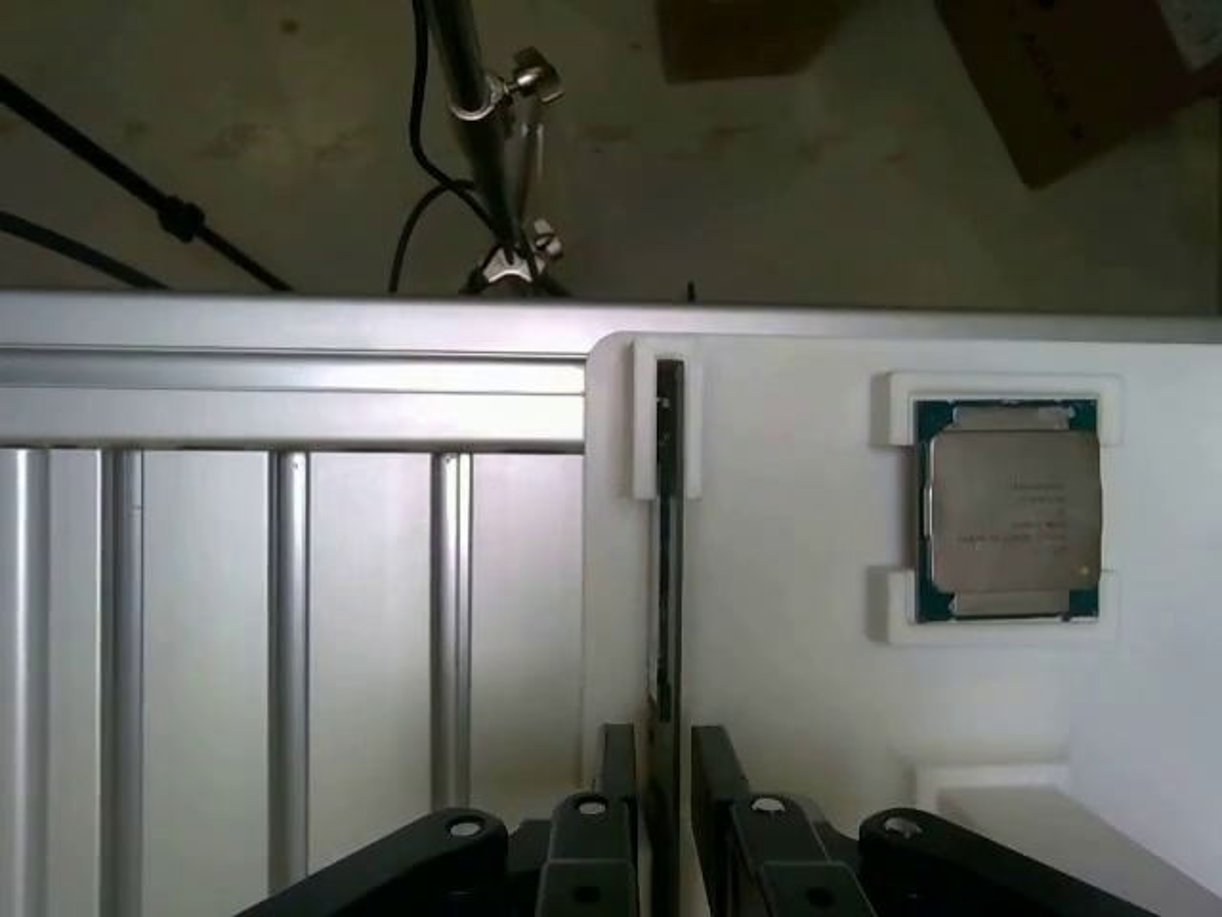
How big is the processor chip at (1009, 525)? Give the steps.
Physical size ≈ 5.0 cm
Edges: (1009, 402), (1009, 616)
Apparent size = 616 - 402 = 214 px
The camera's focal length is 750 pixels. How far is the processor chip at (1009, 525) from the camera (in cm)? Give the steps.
Distance = focal length × physical size / apparent size = 750 × 5.0 / 214 = 17.5 cm
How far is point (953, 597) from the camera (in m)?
0.175
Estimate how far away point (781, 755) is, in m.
0.183
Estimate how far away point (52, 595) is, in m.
0.179
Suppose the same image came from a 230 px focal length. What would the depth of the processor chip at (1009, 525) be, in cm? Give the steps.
Distance = focal length × physical size / apparent size = 230 × 5.0 / 214 = 5.4 cm
